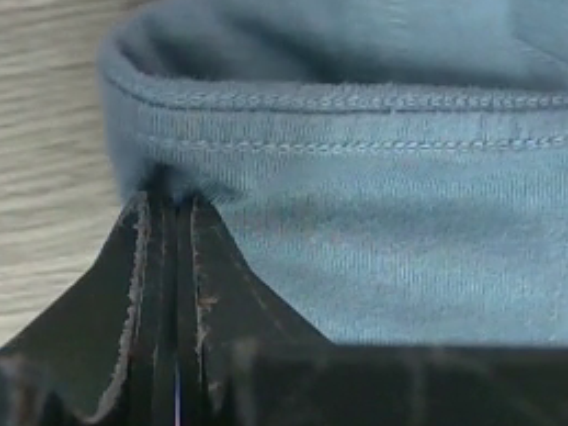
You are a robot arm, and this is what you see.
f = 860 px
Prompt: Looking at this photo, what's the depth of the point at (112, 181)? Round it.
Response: The depth of the point at (112, 181) is 16 cm.

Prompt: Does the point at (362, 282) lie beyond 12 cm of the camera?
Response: yes

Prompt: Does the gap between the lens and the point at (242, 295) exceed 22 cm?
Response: no

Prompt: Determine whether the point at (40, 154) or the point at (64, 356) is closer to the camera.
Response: Of the point at (40, 154) and the point at (64, 356), nearest the camera position is the point at (64, 356).

